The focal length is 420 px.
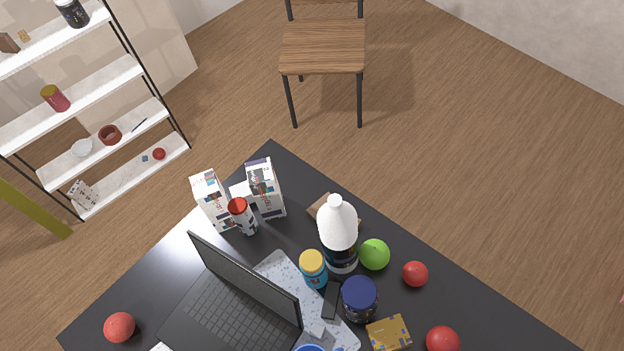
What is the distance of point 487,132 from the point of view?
233.4cm

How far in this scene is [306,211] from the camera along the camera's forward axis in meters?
1.167

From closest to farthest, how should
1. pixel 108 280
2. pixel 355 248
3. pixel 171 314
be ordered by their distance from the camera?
pixel 355 248
pixel 171 314
pixel 108 280

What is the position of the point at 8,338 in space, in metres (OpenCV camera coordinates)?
(-1.449, 0.782, 1.984)

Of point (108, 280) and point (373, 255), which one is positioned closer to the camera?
point (373, 255)

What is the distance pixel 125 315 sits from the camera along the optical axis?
1.017m

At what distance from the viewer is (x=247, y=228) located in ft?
3.654

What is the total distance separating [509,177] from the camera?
7.120 ft

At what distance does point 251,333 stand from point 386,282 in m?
0.354

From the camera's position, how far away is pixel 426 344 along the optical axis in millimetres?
927

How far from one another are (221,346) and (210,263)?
0.198 m

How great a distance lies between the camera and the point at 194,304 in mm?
1055

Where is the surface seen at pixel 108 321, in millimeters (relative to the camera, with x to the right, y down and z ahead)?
(-493, 352, 1005)

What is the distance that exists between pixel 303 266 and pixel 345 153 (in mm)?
1456

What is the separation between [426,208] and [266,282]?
1425 mm

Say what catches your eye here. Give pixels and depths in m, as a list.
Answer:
- block [330, 301]: 1.018 m
- box [265, 188]: 1.038 m
- laptop [232, 318]: 1.025 m

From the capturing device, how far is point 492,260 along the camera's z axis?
1.948 m
